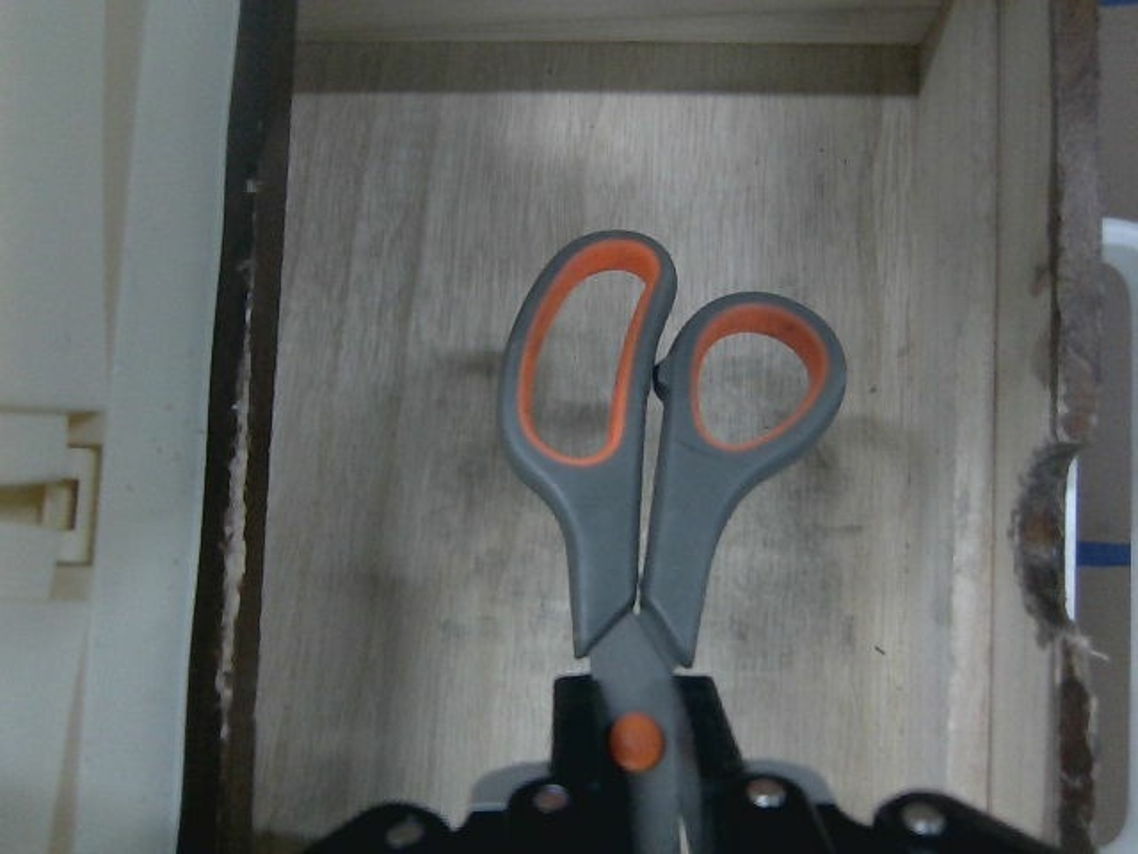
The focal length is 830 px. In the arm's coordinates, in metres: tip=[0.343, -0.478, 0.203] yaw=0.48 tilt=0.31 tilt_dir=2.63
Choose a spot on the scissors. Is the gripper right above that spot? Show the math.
Scissors: pixel (633, 618)
Spot straight below the gripper: (634, 727)
Error right in the image ≈ 0.002 m
Error up in the image ≈ 0.021 m
Image right, in the arm's axes = (cos(yaw), sin(yaw)) = (cos(0.48), sin(0.48)) = (0.887, 0.462)
Image up, in the arm's axes = (-sin(yaw), cos(yaw)) = (-0.462, 0.887)
Move = error right * image right + error up * image up = 0.002 * (0.887, 0.462) + 0.021 * (-0.462, 0.887) = (-0.008, 0.020) m
Goal = tip + move = (0.343, -0.478) + (-0.008, 0.020) = (0.335, -0.458) m
Length of the move = sqrt((-0.008)^2 + 0.020^2) = 0.022 m
Lined up (within 0.02 m)? 0.022 >= 0.02, so no
